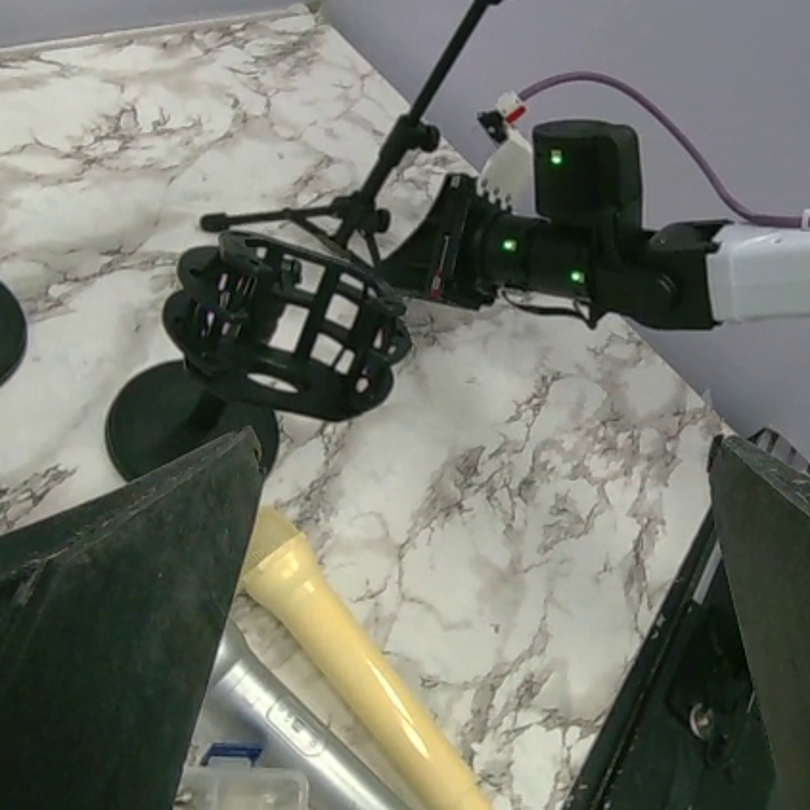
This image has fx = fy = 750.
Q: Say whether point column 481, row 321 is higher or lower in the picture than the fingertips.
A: higher
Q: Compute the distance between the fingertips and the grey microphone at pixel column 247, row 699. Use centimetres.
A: 33.3
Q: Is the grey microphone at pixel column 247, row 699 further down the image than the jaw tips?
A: yes
